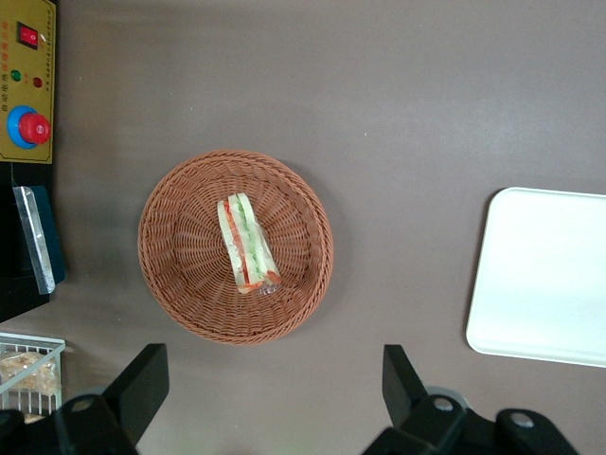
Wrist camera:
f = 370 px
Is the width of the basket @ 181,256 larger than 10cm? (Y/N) Y
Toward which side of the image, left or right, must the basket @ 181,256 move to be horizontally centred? right
